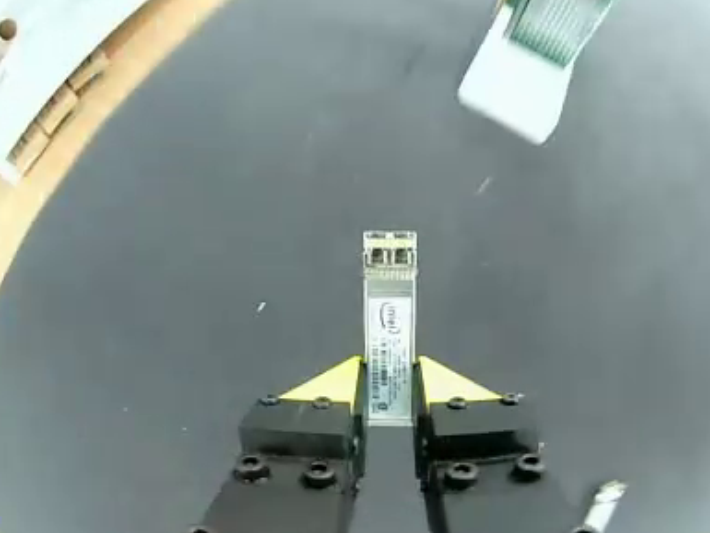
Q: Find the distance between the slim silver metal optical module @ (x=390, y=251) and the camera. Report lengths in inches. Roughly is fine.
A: 4
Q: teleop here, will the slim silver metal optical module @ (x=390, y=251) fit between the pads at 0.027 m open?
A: yes
